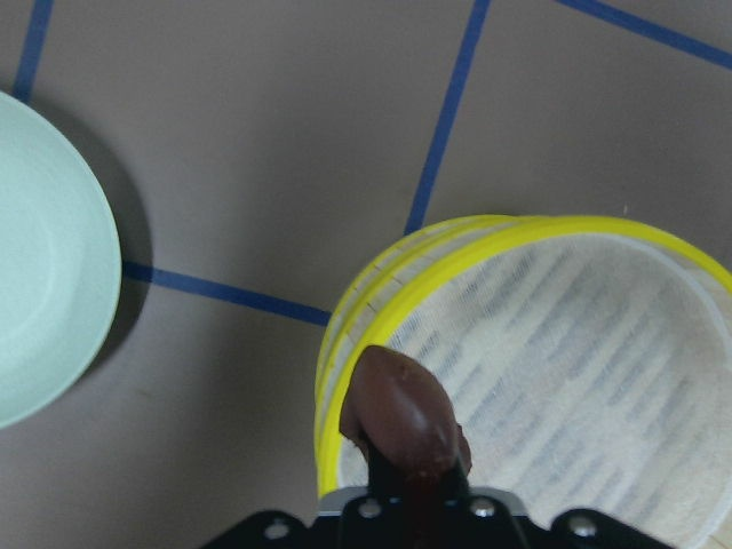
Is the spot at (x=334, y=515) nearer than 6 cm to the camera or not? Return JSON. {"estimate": false}
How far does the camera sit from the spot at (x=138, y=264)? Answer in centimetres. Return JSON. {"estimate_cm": 31.8}
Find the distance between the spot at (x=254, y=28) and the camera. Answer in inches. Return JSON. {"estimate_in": 12.3}
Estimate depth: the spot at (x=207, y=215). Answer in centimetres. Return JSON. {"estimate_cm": 32.1}
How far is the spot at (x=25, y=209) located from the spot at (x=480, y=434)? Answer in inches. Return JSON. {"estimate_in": 11.2}
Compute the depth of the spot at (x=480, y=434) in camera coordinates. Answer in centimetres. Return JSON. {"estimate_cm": 26.7}
